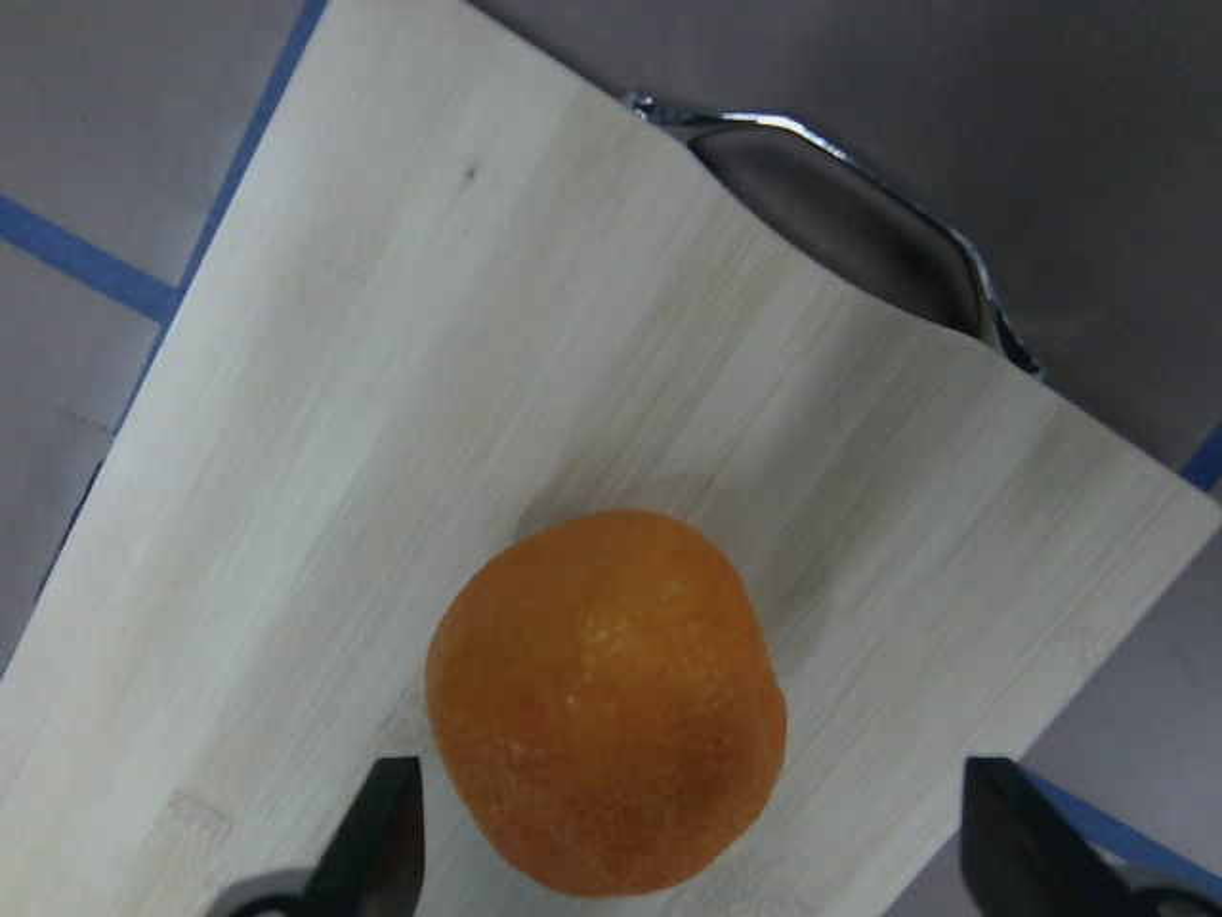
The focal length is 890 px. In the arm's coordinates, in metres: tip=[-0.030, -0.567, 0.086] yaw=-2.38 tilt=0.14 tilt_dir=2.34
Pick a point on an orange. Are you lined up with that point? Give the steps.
Orange: at (608, 703)
Spot straight below the gripper: (684, 779)
Gap right in the picture ≈ -0.014 m
Gap up in the picture ≈ 0.015 m
Picture right, in the arm's axes = (cos(yaw), sin(yaw)) = (cos(-2.38), sin(-2.38)) = (-0.724, -0.690)
Picture up, in the arm's axes = (-sin(yaw), cos(yaw)) = (0.690, -0.724)
Move = gap right × picture right + gap up × picture up = -0.014 × (-0.724, -0.690) + 0.015 × (0.690, -0.724) = (0.020, -0.001) m
Target = tip + move = (-0.030, -0.567) + (0.020, -0.001) = (-0.010, -0.568) m
Length of the move = √(0.020² + (-0.001)²) = 0.02002 m
Lined up (within 0.02 m)? 0.02002 ≥ 0.02, so no
